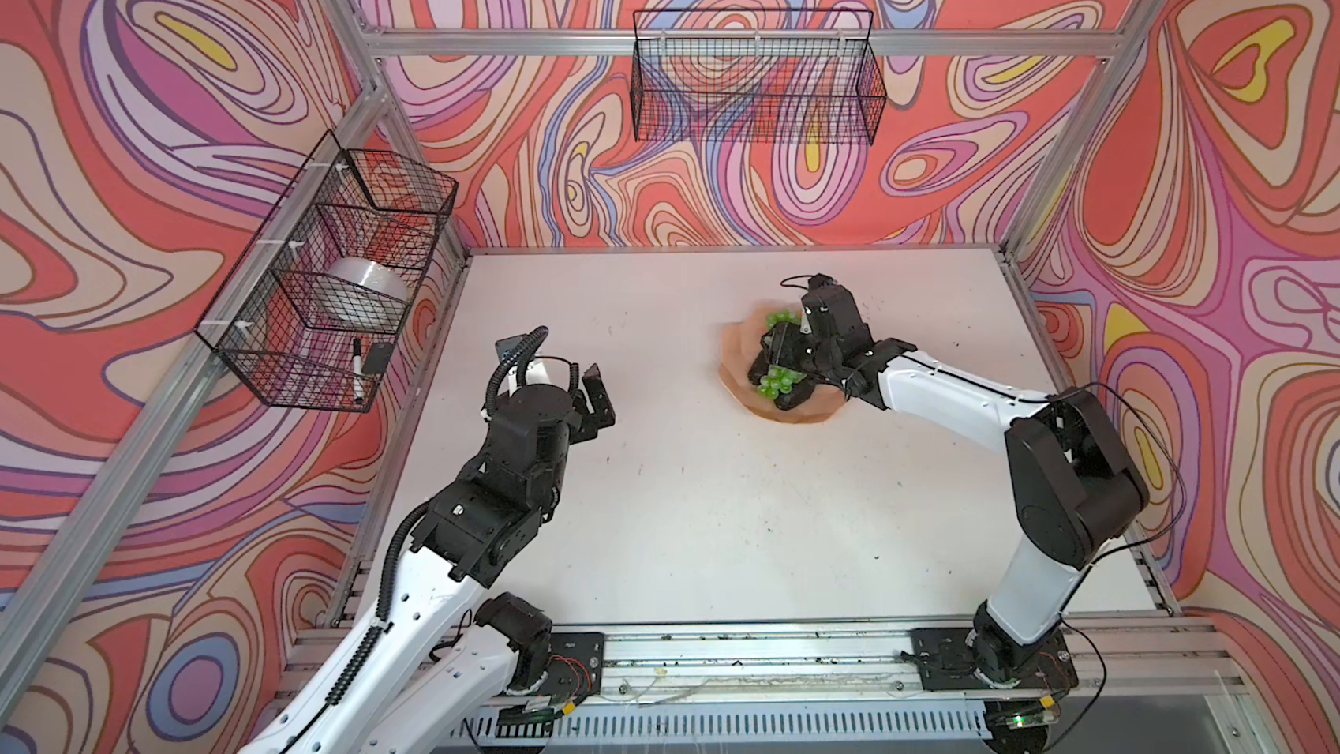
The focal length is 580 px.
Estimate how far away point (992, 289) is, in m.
1.19
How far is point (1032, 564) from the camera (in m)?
0.57
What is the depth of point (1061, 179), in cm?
111.9
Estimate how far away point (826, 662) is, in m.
0.76
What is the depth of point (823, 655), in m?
0.76
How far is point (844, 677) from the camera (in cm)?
74.1
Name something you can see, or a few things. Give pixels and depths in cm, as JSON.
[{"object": "aluminium front rail", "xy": [1140, 658], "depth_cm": 77.0}]
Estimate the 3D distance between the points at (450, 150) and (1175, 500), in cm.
131.9
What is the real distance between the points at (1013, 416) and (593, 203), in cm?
89.6
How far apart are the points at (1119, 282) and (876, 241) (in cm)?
46.0
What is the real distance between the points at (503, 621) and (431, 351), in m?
0.62
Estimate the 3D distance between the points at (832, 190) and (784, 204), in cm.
10.1
